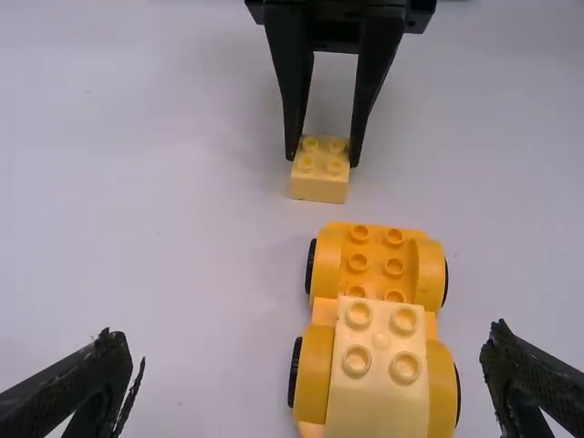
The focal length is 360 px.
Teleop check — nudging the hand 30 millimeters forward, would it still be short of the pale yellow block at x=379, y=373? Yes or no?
no

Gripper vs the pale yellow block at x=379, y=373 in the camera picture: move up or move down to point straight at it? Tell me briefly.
Move down in the image.

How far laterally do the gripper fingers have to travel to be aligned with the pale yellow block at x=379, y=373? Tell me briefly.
26 millimeters to the right, roughly.

